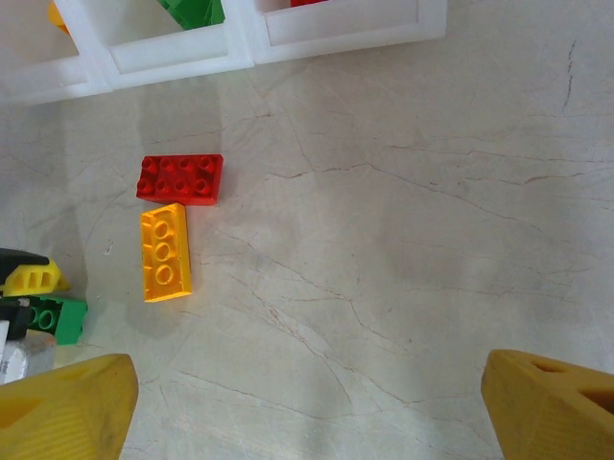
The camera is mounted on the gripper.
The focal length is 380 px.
- Laying a cloth over one half of the frame, left or right, which half leaves the orange lego at x=167, y=273 covered?
= left
- To slide the orange lego at x=167, y=273 to the nearest side edge of the photo, which way should it move, right or left?
= left
- If someone blew on the red lego at x=186, y=179 from the side facing the middle of the photo, which way would it drift in the image, right or left?
= left
